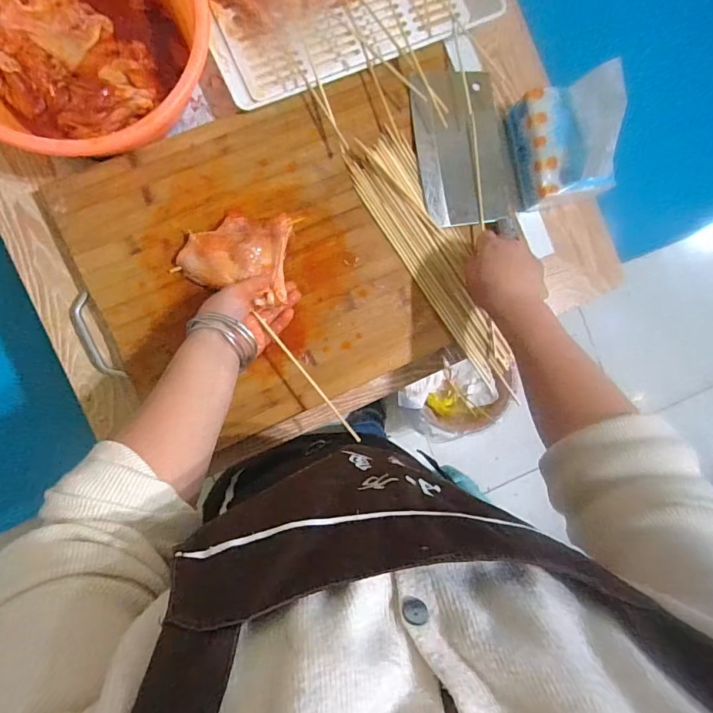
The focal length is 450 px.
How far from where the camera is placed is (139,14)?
0.510 meters

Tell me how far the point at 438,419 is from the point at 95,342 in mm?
778

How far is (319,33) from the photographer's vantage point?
0.550 m

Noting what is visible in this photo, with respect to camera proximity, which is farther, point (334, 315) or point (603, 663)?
point (334, 315)

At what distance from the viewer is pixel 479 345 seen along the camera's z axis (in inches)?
21.56

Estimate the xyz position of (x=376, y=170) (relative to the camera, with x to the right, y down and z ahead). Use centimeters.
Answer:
(2.3, -21.9, 53.3)

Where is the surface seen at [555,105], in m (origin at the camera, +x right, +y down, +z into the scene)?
(0.237, -0.299, 0.539)

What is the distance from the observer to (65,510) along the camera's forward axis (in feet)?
0.964

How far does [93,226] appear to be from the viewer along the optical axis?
0.491 metres

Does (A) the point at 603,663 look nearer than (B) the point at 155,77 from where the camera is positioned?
Yes

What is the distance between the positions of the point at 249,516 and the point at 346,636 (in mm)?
109

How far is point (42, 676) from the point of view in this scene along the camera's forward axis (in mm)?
173

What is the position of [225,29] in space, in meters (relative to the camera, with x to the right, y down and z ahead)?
(-0.155, -0.387, 0.536)

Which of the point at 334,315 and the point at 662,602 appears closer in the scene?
the point at 662,602

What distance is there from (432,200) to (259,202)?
0.671 feet

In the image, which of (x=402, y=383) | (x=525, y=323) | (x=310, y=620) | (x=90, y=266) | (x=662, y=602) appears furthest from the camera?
(x=402, y=383)

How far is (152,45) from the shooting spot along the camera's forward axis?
1.682ft

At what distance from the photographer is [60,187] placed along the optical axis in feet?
1.601

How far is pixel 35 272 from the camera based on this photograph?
0.515 m

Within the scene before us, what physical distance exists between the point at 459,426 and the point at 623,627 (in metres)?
0.889

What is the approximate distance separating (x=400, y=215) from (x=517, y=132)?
0.632ft

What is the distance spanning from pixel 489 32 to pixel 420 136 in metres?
0.186

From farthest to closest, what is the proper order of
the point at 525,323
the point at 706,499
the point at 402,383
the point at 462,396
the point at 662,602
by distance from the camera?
the point at 462,396, the point at 402,383, the point at 525,323, the point at 706,499, the point at 662,602
